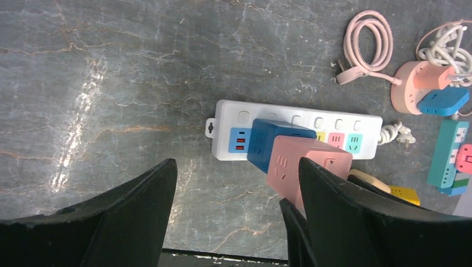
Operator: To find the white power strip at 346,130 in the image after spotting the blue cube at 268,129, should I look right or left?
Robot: right
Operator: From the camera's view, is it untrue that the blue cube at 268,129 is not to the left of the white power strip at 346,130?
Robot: yes
